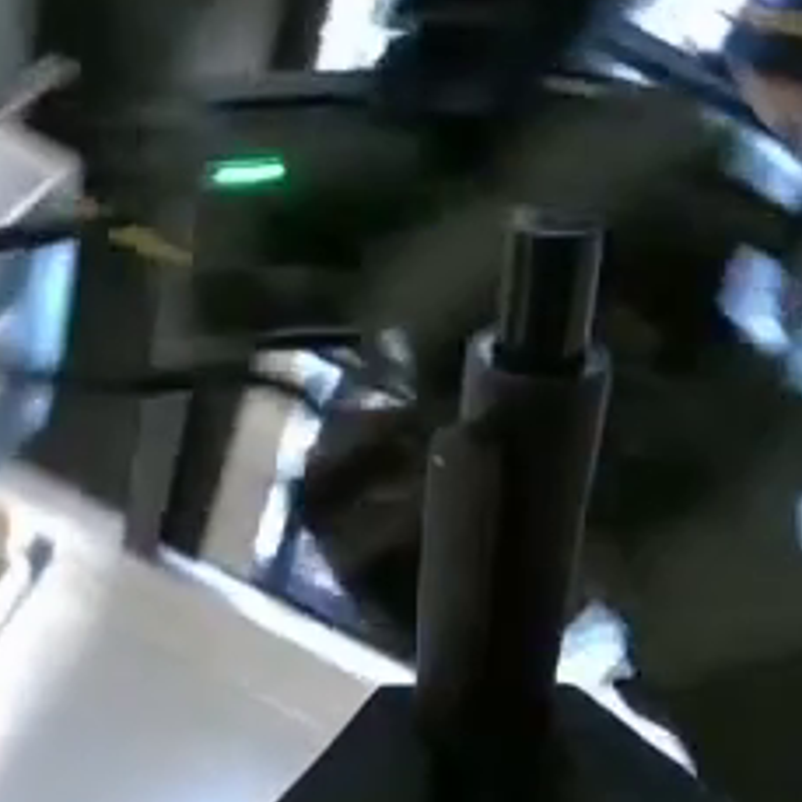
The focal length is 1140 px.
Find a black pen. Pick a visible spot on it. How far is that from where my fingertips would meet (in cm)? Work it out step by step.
Where the fingertips would meet: pixel (476, 735), depth ~ 11.0 cm
Black pen: pixel (474, 562), depth ~ 9.1 cm
Forward = object depth - fingertip depth = 9.1 - 11.0 = -1.9 cm
Right of the fingertips ~ -0.2 cm
Down from the fingertips ~ -1.7 cm
Straight-line distance = sqrt(forward**2 + right**2 + down**2) = sqrt((-1.9)**2 + (-0.2)**2 + (-1.7)**2) = 2.6 cm
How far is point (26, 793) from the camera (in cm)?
447.1
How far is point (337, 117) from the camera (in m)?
0.27
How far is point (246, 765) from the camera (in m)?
4.76
